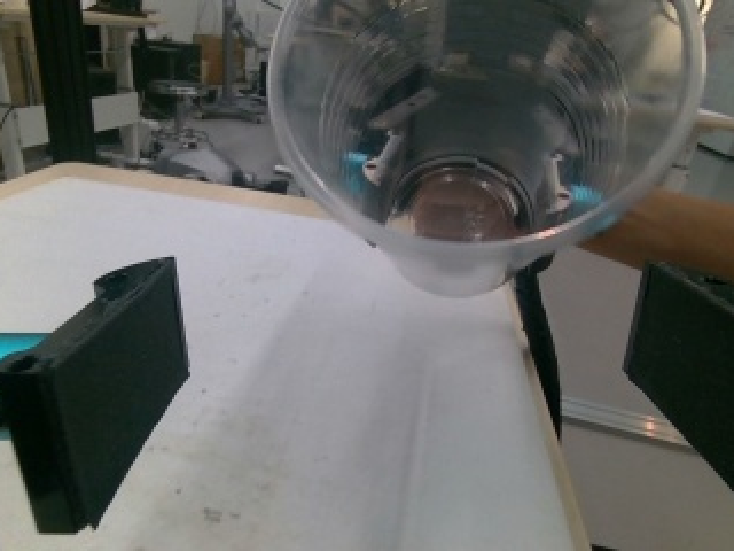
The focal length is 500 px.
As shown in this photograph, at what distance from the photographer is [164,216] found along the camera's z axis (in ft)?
1.670

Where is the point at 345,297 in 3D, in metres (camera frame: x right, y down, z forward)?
(-0.018, 0.018, 0.415)

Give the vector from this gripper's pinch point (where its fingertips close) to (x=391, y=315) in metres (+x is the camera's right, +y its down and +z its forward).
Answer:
(0.011, 0.025, 0.287)

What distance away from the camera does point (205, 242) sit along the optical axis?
47.1 cm

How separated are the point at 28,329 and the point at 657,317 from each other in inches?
13.82

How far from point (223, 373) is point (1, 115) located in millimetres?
2014

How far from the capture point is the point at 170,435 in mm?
256

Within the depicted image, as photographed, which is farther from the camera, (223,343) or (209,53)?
(209,53)

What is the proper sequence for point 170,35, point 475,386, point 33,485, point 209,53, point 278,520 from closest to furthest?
point 33,485 → point 278,520 → point 475,386 → point 170,35 → point 209,53

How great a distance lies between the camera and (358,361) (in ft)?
1.105

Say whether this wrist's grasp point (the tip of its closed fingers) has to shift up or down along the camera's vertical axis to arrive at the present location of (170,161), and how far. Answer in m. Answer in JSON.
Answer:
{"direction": "up", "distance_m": 0.473}

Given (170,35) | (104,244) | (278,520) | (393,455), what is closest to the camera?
(278,520)

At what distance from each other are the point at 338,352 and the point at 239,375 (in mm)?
71

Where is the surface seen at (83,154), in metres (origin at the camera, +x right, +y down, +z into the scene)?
(-0.733, -0.311, 1.269)

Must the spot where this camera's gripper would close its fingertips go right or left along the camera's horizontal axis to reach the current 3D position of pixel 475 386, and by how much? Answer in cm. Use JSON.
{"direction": "right", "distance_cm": 6.4}

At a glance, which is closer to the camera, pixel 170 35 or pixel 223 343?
pixel 223 343

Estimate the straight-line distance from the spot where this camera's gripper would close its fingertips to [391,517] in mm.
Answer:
158

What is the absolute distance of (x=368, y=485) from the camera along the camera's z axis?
24.6cm

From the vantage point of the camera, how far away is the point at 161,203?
21.32 inches

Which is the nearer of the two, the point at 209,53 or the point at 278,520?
the point at 278,520

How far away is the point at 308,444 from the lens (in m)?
0.265

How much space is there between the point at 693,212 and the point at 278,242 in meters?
0.349

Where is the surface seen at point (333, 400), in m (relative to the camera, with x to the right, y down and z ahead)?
(-0.020, 0.075, 0.298)

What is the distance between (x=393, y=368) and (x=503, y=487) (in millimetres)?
106

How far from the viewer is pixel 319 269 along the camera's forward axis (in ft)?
1.490

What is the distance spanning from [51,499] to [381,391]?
258mm

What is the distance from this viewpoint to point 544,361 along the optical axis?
352 mm
